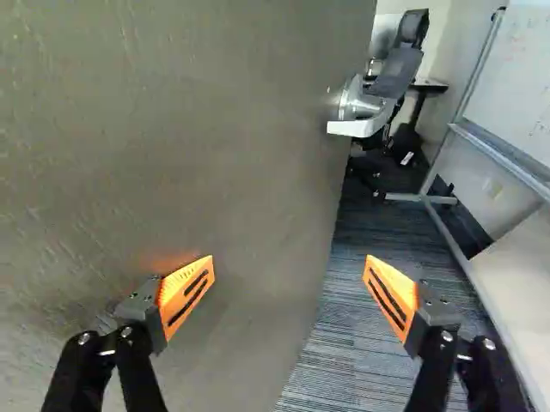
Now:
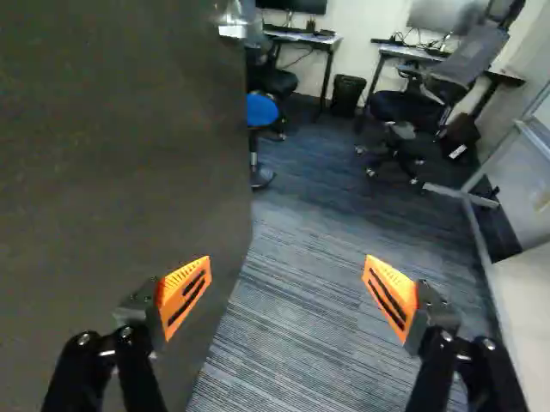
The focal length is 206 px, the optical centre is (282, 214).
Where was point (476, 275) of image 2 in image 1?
[457, 276]
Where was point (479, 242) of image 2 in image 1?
[450, 241]
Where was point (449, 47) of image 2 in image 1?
[375, 71]
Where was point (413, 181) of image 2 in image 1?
[375, 194]
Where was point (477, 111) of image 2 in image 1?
[414, 119]
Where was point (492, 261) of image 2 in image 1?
[468, 258]
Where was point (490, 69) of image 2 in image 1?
[415, 82]
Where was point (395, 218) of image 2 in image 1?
[367, 234]
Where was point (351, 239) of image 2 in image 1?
[329, 267]
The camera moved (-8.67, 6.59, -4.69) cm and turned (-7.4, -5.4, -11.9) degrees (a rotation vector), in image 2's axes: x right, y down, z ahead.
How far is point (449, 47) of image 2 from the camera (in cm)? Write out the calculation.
Same point in image 1: (375, 71)
Lens distortion: too large to triangulate
Depth: about 196.6 cm
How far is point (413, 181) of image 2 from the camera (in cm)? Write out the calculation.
Same point in image 1: (375, 194)
Lens distortion: small
Corrected for the turn = (375, 194) rotated by (7.4, 5.4, 11.9) degrees = (406, 188)
Disparity in x = 406 - 413 = -7 px, too small to triangulate
Depth: about 175.2 cm
